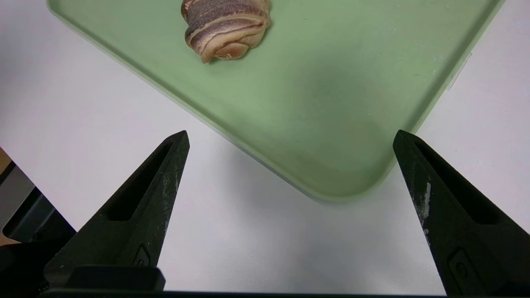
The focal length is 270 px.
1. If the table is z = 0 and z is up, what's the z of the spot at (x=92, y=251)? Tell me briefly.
Its height is 5.5 inches.
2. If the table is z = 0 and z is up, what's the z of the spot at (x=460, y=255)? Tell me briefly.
It's 4.2 inches up.
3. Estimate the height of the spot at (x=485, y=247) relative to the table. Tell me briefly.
Its height is 4.6 inches.
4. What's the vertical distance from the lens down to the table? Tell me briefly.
It's 7.6 inches up.
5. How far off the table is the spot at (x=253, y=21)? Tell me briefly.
It's 1.3 inches up.
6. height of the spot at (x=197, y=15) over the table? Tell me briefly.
It's 1.6 inches up.
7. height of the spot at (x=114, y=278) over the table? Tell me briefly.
It's 5.7 inches up.
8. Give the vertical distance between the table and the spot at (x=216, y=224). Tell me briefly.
Its height is 0.0 inches.
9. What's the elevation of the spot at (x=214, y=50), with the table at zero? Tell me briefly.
Its height is 1.2 inches.
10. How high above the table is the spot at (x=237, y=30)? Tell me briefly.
It's 1.4 inches up.
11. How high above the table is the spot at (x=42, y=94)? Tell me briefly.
Its height is 0.0 inches.
